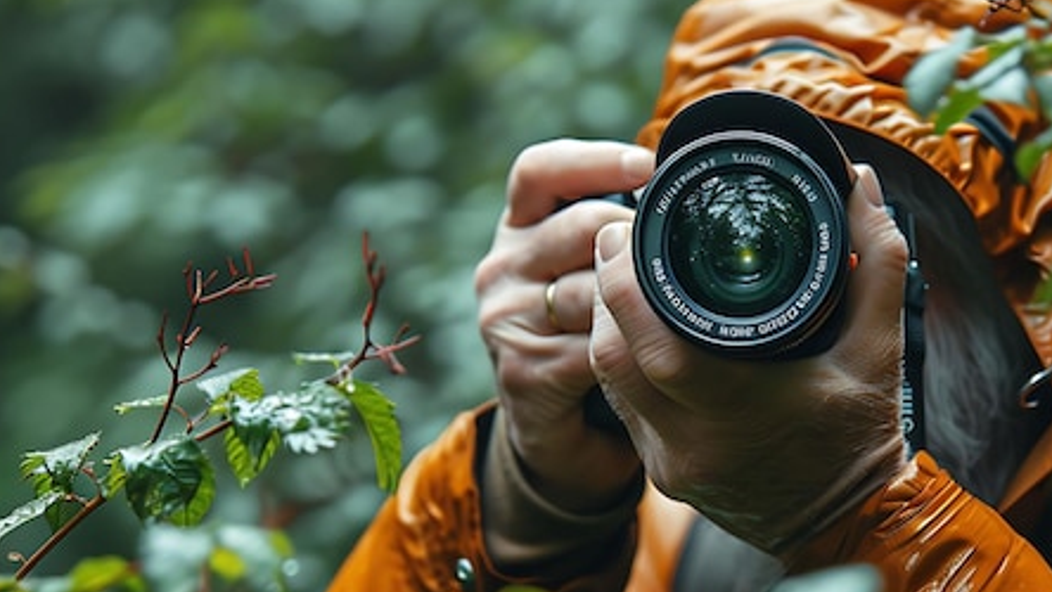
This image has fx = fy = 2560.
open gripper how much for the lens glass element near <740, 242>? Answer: 1.8 inches
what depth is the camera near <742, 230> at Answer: 32.3 inches
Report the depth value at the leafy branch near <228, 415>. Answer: 29.5 inches
